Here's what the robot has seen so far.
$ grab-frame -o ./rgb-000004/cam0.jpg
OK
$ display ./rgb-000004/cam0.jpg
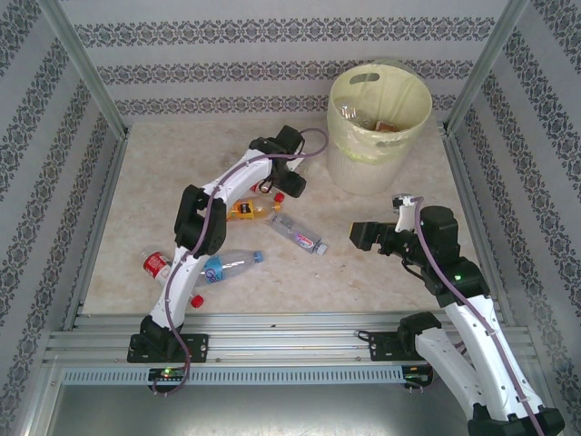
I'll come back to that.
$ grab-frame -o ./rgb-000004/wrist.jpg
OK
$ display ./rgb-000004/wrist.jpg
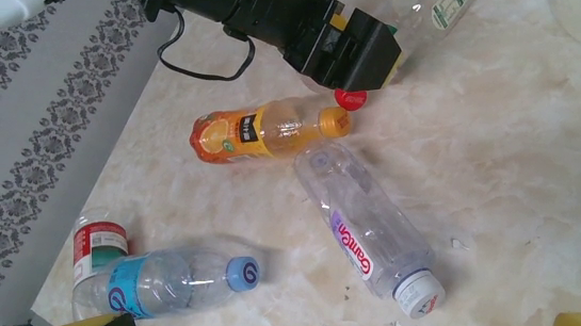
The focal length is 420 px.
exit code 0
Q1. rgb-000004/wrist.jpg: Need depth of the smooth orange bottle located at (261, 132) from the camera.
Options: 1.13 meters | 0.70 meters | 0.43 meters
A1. 0.43 meters

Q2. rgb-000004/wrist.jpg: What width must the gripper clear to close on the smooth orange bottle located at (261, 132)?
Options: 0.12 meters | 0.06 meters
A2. 0.06 meters

